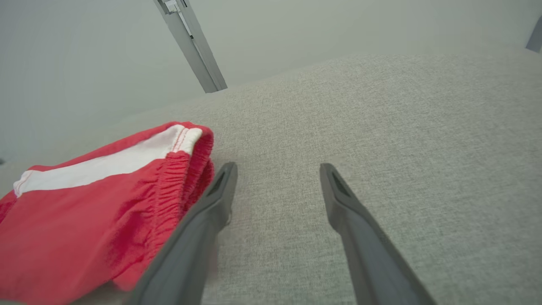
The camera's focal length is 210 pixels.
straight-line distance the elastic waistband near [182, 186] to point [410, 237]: 14.4 centimetres
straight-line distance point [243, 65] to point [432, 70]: 47.9 centimetres
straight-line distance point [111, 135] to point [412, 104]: 40.2 centimetres
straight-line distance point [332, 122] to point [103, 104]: 77.4 centimetres
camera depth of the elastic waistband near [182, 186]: 13.7 centimetres
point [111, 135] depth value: 32.1 centimetres
